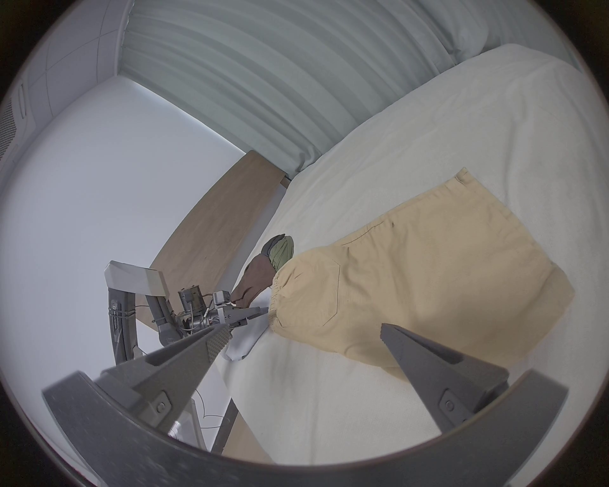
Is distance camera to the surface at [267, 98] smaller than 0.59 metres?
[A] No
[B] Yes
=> A
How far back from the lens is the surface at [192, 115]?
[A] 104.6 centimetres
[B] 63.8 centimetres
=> A
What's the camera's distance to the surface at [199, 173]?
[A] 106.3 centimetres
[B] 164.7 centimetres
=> A
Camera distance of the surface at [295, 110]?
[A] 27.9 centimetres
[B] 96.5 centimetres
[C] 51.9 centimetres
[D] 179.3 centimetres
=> B
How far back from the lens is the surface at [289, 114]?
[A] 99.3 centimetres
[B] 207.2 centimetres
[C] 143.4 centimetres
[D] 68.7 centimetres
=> A
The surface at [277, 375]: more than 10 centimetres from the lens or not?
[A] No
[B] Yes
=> B
